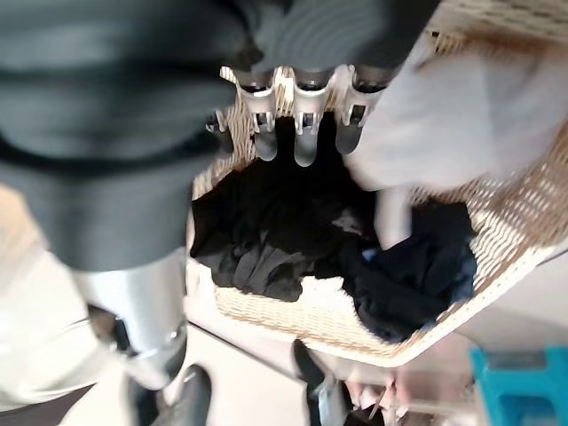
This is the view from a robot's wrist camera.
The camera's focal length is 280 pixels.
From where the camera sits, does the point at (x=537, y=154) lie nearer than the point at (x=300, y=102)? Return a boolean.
false
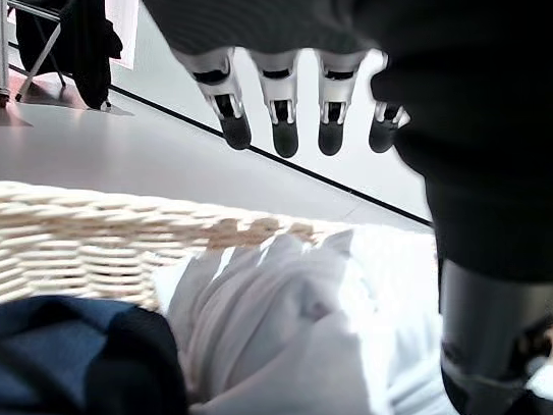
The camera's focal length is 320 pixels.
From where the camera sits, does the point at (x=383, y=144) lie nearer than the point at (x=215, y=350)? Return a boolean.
false
